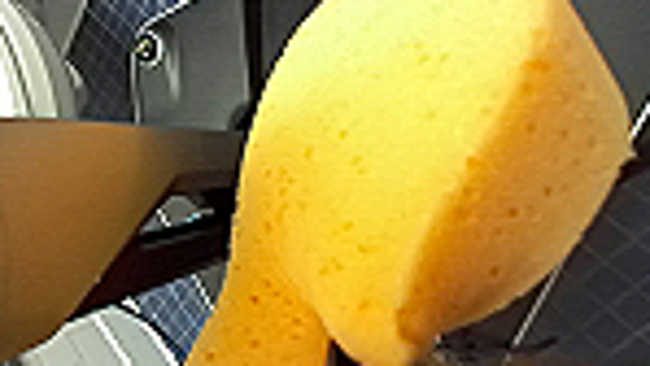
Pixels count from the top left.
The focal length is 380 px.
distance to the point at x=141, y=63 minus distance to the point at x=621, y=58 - 24.9 centimeters
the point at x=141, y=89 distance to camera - 59.4 centimeters
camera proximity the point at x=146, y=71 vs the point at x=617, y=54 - the point at x=617, y=54
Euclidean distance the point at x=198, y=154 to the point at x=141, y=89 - 49.3 centimeters
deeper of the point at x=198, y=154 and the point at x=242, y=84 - the point at x=242, y=84
